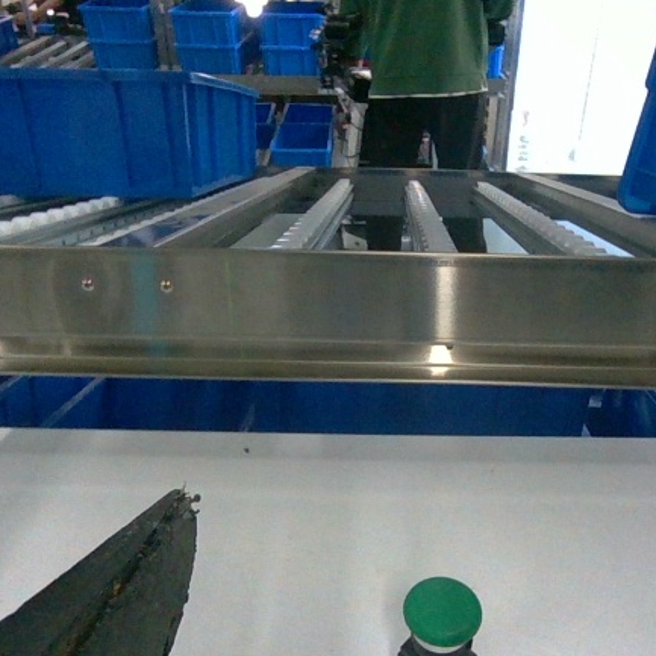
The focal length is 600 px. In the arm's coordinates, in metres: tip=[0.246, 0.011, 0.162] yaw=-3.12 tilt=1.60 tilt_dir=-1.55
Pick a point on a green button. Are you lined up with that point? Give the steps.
Green button: pixel (440, 609)
Spot straight below the gripper: below the picture
Gap right in the picture ≈ 0.016 m
Gap up in the picture ≈ 0.128 m
Picture right, in the arm's axes = (cos(yaw), sin(yaw)) = (cos(-3.12), sin(-3.12)) = (-1.000, -0.022)
Picture up, in the arm's axes = (-sin(yaw), cos(yaw)) = (0.022, -1.000)
Move = gap right × picture right + gap up × picture up = 0.016 × (-1.000, -0.022) + 0.128 × (0.022, -1.000) = (-0.013, -0.128) m
New position = tip + move = (0.246, 0.011) + (-0.013, -0.128) = (0.233, -0.117) m
Distance to move = √((-0.013)² + (-0.128)²) = 0.129 m
Lined up (within 0.02 m)? 0.129 ≥ 0.02, so no
